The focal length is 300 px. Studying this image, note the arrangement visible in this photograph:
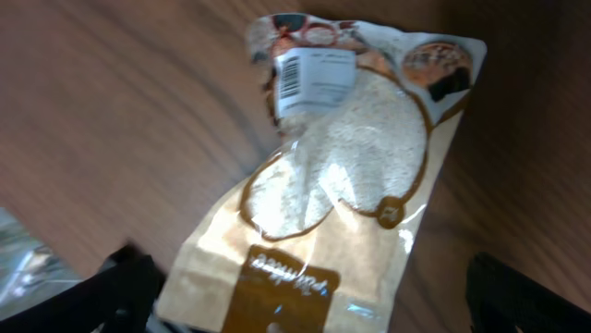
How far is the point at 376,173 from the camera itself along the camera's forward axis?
197 mm

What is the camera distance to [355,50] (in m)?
0.174

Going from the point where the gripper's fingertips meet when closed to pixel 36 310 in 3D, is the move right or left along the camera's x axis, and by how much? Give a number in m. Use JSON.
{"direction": "left", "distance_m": 0.052}

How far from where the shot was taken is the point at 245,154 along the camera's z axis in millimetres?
225

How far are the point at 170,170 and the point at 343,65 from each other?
15.5cm

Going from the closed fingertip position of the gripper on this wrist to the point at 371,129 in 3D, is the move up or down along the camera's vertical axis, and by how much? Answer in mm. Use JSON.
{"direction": "up", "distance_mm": 57}

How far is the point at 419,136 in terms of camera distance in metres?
0.192

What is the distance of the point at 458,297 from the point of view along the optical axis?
216mm

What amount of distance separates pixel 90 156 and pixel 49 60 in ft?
0.269

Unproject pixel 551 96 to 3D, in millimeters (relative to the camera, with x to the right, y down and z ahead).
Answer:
(161, -44, 188)

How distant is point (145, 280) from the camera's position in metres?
0.090

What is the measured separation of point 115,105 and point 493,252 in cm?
30.2

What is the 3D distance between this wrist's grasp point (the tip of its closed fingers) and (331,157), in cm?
10.3

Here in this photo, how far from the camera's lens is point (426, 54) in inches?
7.19

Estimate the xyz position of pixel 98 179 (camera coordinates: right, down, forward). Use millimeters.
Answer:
(-166, 11, 248)

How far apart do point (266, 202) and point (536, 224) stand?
183 mm

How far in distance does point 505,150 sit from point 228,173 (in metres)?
0.194

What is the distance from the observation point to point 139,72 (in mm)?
227

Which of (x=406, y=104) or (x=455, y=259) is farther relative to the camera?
(x=455, y=259)

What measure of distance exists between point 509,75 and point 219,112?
197mm

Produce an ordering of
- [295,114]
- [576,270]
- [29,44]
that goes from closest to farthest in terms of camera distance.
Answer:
1. [295,114]
2. [576,270]
3. [29,44]

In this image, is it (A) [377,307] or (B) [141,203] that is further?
(B) [141,203]

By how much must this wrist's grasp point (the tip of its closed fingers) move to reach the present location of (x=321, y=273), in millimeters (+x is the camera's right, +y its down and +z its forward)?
(18, 40, 114)

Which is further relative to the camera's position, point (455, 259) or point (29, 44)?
point (29, 44)

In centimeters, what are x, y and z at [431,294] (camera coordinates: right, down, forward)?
(9.8, 9.4, 21.9)

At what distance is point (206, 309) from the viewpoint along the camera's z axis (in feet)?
0.721

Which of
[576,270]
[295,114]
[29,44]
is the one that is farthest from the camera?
[29,44]
